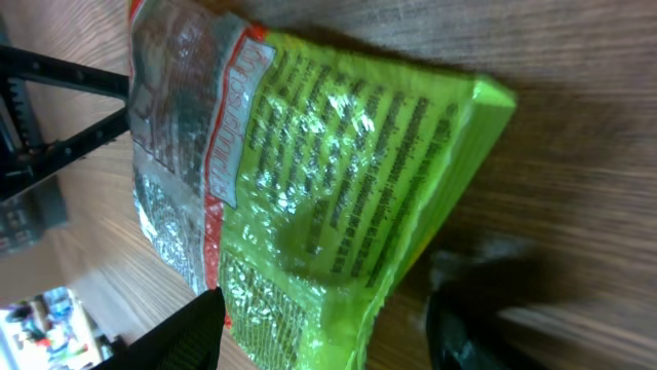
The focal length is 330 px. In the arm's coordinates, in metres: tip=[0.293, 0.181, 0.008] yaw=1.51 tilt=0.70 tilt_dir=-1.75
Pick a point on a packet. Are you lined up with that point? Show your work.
Packet: at (313, 145)
Where the gripper would land, going straight down: (324, 306)
Gap right in the image ≈ -0.005 m
Gap up in the image ≈ 0.046 m
Image right, in the arm's axes = (cos(yaw), sin(yaw)) = (cos(1.51), sin(1.51)) = (0.061, 0.998)
Image up, in the arm's axes = (-sin(yaw), cos(yaw)) = (-0.998, 0.061)
Move = gap right × image right + gap up × image up = -0.005 × (0.061, 0.998) + 0.046 × (-0.998, 0.061) = (-0.046, -0.002) m
Target = tip + move = (0.293, 0.181) + (-0.046, -0.002) = (0.247, 0.179) m
Distance to move = √((-0.046)² + (-0.002)²) = 0.046 m
Lined up (within 0.02 m)? 0.046 ≥ 0.02, so no
